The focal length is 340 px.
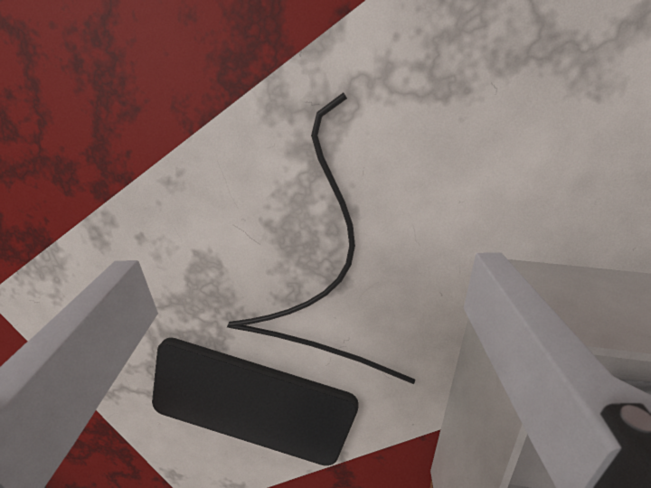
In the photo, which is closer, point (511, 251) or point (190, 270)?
point (511, 251)

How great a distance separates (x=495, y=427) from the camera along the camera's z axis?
0.170 metres

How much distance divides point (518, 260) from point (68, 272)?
31.3 cm

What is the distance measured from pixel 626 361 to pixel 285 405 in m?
0.233

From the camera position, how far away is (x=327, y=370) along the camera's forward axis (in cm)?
25.4

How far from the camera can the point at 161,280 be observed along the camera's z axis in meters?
0.245

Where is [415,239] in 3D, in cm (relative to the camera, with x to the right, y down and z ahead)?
(5.6, -0.3, 21.1)

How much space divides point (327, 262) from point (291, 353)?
3.16 inches

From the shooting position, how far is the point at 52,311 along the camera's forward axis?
10.54 inches

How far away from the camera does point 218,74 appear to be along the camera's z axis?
0.194 meters

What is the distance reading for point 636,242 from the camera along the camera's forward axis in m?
0.195

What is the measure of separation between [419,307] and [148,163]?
200 mm

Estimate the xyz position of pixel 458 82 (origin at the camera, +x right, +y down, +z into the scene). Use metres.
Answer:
(0.070, -0.085, 0.178)

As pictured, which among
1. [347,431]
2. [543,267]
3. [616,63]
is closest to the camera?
[616,63]

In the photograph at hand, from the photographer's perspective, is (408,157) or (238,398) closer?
(408,157)

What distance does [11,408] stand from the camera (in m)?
0.067

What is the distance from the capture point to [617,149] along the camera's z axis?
18.0 cm
